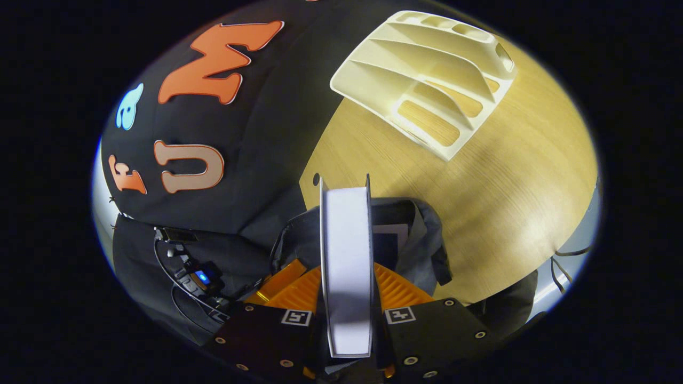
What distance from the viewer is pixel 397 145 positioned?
36.8 cm

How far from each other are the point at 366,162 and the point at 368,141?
0.07 meters

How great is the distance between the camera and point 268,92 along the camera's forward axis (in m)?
0.38

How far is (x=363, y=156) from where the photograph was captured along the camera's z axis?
45.6cm

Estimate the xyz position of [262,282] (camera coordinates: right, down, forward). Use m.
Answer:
(-0.115, 0.141, 0.199)

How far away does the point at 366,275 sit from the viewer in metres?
0.10

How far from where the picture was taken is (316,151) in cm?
68.0

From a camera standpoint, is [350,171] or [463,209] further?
[350,171]

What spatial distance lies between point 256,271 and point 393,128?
110.1cm

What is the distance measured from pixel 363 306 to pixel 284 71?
579 millimetres

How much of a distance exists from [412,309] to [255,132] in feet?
2.01

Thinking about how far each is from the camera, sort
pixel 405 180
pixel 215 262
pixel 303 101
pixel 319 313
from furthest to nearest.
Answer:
pixel 215 262
pixel 303 101
pixel 405 180
pixel 319 313

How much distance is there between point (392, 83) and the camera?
28.1 centimetres

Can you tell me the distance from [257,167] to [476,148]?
0.67 m

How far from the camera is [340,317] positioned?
0.294 ft

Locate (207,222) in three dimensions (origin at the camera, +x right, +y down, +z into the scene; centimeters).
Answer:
(-59.8, 12.9, 57.7)

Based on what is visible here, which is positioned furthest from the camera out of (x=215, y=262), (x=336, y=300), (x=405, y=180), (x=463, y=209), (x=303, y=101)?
(x=215, y=262)

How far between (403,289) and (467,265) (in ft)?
0.78

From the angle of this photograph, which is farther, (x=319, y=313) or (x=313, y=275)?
(x=313, y=275)

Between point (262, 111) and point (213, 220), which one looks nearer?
point (262, 111)

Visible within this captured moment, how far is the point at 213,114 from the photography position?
13.42 inches

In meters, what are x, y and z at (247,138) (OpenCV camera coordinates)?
(-0.318, -0.223, 0.484)

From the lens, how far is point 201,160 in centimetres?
43.7
